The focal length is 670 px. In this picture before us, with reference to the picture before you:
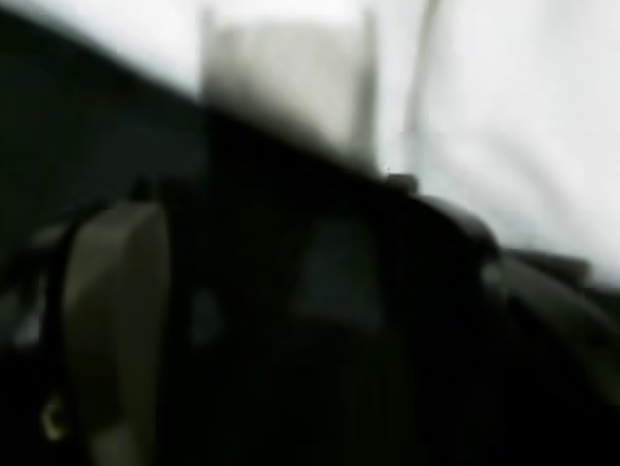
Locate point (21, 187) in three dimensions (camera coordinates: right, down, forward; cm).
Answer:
(-5.9, -0.9, 13.3)

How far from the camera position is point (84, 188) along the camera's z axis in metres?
0.135

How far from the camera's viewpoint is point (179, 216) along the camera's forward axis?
4.92 inches

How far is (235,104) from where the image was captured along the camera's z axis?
0.126 metres

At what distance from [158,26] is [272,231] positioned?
48 millimetres

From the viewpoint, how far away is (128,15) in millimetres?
134

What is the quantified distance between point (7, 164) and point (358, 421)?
0.088 m

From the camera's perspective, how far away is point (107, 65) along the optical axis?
0.446ft

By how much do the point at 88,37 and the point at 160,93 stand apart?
0.72 inches

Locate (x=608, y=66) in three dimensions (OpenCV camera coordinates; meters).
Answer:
(0.065, -0.036, 0.152)

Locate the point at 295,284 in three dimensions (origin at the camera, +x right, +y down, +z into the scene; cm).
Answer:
(-0.3, 1.0, 13.1)

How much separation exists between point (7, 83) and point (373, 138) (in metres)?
0.073

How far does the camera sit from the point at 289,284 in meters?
0.130

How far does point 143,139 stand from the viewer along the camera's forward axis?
0.433ft

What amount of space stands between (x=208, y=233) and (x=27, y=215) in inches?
1.53

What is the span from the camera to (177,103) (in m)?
0.131

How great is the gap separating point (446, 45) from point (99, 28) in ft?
0.230

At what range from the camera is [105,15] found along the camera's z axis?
5.23 inches
